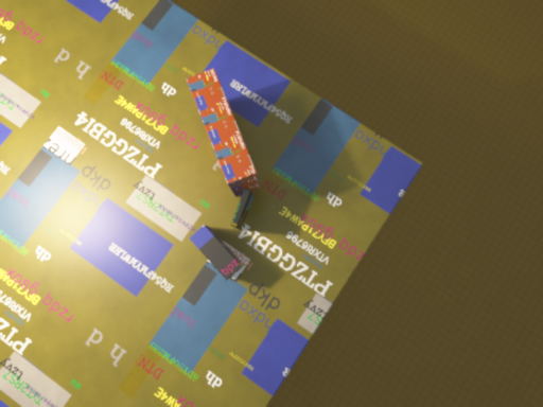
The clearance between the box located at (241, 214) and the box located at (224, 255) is 28 millimeters.
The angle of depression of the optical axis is 82 degrees.
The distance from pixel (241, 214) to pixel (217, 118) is 135 millimeters.
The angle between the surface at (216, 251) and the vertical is 89 degrees.
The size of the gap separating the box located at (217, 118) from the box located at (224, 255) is 63 millimeters.
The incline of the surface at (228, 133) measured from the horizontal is 0 degrees.
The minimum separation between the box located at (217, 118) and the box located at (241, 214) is 5 millimeters.
